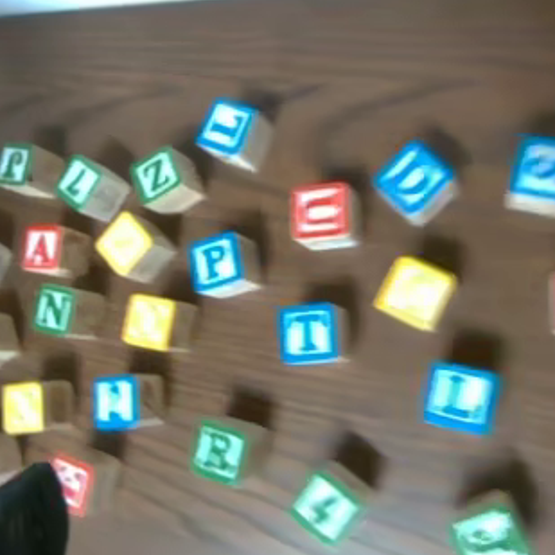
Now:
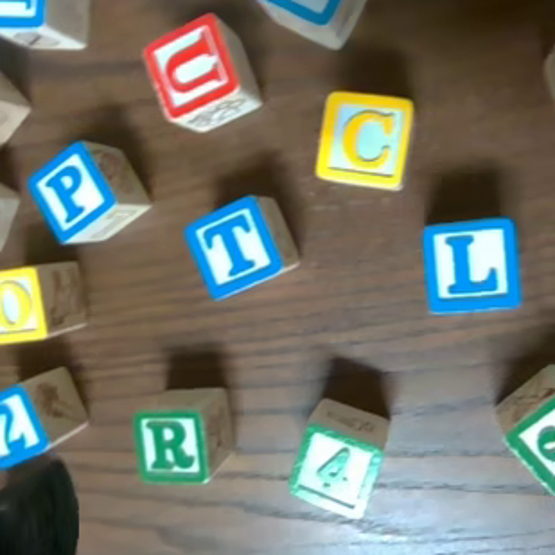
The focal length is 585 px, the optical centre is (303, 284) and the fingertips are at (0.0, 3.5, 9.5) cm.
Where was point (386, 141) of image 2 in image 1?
[429, 298]
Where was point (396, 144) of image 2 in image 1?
[435, 302]
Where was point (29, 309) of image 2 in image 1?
[158, 328]
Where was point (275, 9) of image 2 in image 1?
[383, 194]
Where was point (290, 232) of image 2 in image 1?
[350, 336]
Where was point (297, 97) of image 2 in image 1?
[383, 248]
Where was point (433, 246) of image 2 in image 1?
[437, 376]
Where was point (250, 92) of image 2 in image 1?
[354, 235]
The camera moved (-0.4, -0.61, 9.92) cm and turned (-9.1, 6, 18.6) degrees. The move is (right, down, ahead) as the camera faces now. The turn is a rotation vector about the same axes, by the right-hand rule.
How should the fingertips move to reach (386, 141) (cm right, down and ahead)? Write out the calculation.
Same point in image 1: (429, 298)
Lens distortion: small
Without the rotation = (429, 298) rotated by (9.1, -6, -18.6) degrees = (351, 176)
Parallax in x = 351 − 386 = -35 px
Pixels from centre = 351 − 303 = 48 px
Depth = (focal length × move right − pixels from centre × move ahead) / parallax = (585 × (-0.4) − 48 × 9.92) / (-35) = (-234 − 476.16) / (-35) = -710.16 / (-35) = 20.3 cm
Right of the camera = (x − centre x) × depth / focal length = (386 − 303) × 20.3 / 585 = 2.9 cm
Down from the camera = (y − centre y) × depth / focal length = (141 − 284) × 20.3 / 585 = -5.0 cm
From the fingertips = (right, down, depth) − fingertips = (2.9, -5.0, 20.3) − (0.0, 3.5, 9.5) = (2.9, -8.5, 10.8) cm
Would closing now pinch that exact spot? no
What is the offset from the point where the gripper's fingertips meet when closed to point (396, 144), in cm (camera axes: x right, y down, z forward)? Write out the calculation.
Same point in image 1: (435, 302)
Lens distortion: small
Without the rotation = (435, 302) rotated by (9.1, -6, -18.6) degrees = (358, 178)
Parallax in x = 358 − 396 = -38 px
Pixels from centre = 358 − 303 = 55 px
Depth = (focal length × move right − pixels from centre × move ahead) / parallax = (585 × (-0.4) − 55 × 9.92) / (-38) = (-234 − 545.6) / (-38) = -779.6 / (-38) = 20.5 cm
Right of the camera = (x − centre x) × depth / focal length = (396 − 303) × 20.5 / 585 = 3.3 cm
Down from the camera = (y − centre y) × depth / focal length = (144 − 284) × 20.5 / 585 = -4.9 cm
From the fingertips = (right, down, depth) − fingertips = (3.3, -4.9, 20.5) − (0.0, 3.5, 9.5) = (3.3, -8.4, 11.0) cm
Would closing now pinch that exact spot? no
